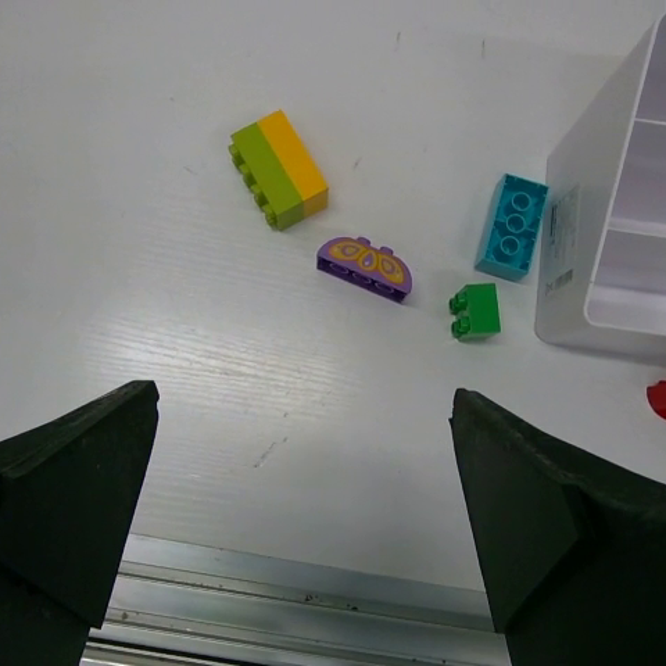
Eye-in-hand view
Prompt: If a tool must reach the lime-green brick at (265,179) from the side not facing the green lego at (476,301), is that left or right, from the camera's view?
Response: left

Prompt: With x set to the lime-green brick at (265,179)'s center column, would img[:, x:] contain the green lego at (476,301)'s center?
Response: yes

